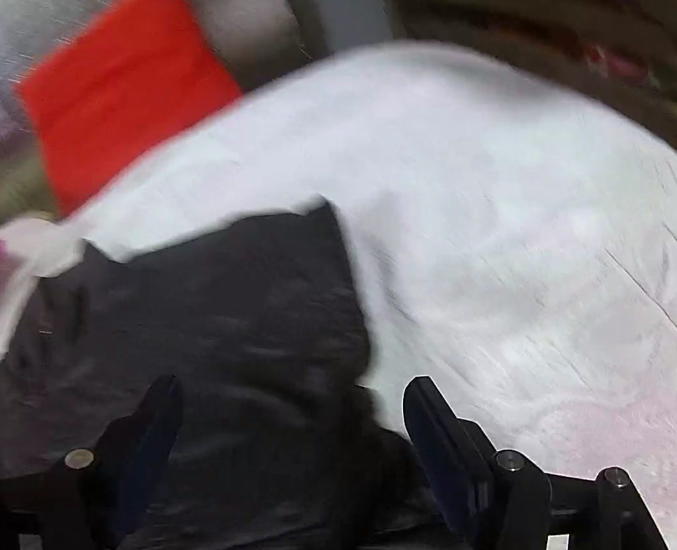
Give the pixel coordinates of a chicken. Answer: I can't spot any chicken.
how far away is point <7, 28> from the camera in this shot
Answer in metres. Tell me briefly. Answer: Looks like 0.484 m.
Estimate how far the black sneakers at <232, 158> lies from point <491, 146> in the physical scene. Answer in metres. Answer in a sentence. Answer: I can't find the black sneakers in this picture.
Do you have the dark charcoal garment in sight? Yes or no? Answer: Yes.
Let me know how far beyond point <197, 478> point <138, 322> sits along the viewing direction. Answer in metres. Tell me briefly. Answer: 0.093 m behind.
